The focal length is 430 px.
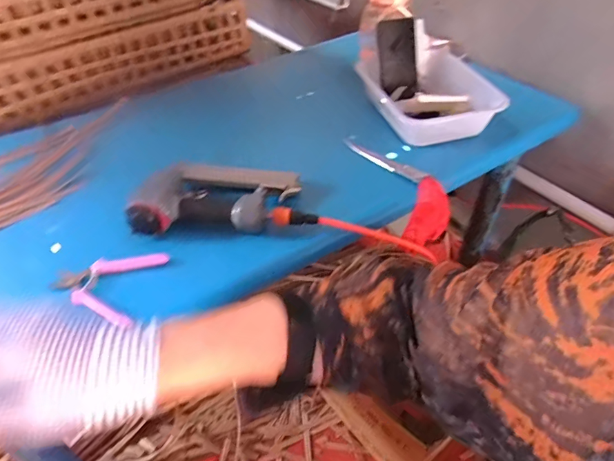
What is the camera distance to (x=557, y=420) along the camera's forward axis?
0.20 metres

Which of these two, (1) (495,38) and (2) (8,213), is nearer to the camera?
(2) (8,213)

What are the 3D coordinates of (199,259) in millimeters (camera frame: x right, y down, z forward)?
(-153, 41, 615)

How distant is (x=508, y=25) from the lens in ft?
3.12

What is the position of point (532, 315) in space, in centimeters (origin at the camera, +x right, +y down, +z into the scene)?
(12.0, 4.5, 22.9)

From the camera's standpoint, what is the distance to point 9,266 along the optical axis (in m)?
0.62

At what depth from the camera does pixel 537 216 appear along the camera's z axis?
3.336 feet

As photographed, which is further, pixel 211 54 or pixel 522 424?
pixel 211 54

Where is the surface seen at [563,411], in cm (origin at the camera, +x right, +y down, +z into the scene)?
(11.9, 8.4, 19.9)

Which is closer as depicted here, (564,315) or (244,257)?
(564,315)

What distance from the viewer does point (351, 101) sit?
3.646 feet

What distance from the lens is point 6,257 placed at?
633 mm

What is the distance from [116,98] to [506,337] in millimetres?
1089

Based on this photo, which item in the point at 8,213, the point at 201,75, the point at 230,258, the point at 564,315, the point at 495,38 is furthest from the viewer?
the point at 201,75

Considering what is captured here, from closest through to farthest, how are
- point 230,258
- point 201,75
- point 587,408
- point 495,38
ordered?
1. point 587,408
2. point 230,258
3. point 495,38
4. point 201,75

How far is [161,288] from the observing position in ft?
1.94

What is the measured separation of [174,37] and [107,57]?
0.17 m

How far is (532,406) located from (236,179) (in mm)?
572

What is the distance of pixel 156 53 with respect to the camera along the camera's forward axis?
105.5cm

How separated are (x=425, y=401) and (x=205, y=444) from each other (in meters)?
0.72

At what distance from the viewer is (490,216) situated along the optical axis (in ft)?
3.55

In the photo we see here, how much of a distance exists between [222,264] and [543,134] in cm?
67.0

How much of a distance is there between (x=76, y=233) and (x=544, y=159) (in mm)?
956
